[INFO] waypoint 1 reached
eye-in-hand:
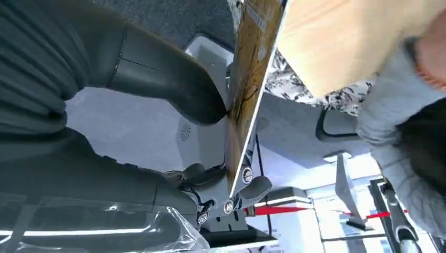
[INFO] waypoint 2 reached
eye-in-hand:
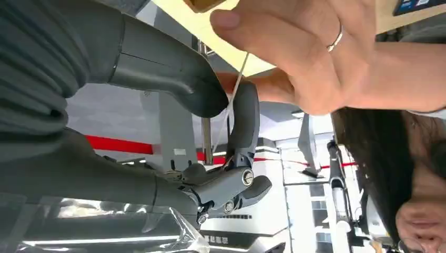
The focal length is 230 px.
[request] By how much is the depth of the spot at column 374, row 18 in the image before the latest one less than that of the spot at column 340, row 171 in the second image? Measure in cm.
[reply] 133.7 cm.
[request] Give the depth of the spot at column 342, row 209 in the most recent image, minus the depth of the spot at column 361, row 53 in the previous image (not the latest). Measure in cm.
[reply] 122.3 cm.
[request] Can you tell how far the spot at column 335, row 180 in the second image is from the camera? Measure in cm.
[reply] Approximately 165.3 cm.
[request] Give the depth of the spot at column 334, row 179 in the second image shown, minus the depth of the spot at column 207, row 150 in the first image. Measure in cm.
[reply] 63.7 cm.
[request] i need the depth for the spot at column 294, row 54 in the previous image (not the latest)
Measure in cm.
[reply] Approximately 39.0 cm.
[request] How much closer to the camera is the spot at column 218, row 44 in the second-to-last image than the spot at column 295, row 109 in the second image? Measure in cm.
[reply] 206.5 cm.
